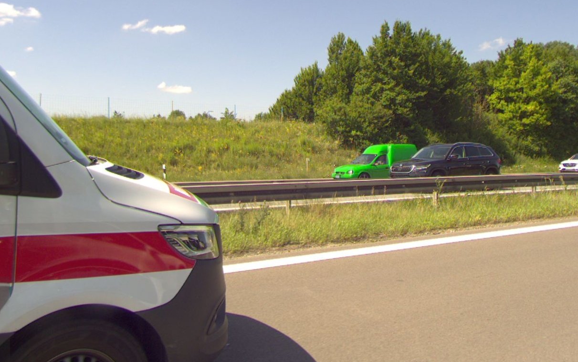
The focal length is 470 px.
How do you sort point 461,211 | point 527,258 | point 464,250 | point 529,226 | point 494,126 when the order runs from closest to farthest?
point 527,258, point 464,250, point 529,226, point 461,211, point 494,126

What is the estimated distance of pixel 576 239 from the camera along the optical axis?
767 centimetres

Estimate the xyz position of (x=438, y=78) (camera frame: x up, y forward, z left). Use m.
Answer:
(9.22, 43.55, -14.49)

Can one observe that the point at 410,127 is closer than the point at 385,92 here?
No

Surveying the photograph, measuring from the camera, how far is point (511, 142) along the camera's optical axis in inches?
1992

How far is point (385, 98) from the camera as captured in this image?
1591 inches

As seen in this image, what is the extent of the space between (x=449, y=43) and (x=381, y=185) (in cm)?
3838

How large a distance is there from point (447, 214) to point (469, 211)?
86 centimetres

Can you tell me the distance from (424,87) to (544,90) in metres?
17.7

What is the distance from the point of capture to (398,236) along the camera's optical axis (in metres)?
7.52

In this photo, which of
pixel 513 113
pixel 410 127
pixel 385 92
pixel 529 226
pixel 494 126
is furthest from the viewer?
pixel 513 113

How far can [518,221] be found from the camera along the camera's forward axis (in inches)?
367

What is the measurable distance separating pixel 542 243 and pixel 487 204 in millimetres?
2641

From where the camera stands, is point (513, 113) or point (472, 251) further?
point (513, 113)

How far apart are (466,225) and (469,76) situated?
40528 millimetres

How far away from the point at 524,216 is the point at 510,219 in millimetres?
514

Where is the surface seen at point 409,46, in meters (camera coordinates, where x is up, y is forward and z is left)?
(11.86, 42.65, -11.63)

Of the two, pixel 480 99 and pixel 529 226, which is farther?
pixel 480 99

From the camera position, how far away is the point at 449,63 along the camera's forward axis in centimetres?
4533

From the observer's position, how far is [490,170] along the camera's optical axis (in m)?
12.8

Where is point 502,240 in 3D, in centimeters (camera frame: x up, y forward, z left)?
(-86, 742, -337)

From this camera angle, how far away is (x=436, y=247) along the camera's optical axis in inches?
270

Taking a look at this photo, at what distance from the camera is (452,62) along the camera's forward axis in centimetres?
4405
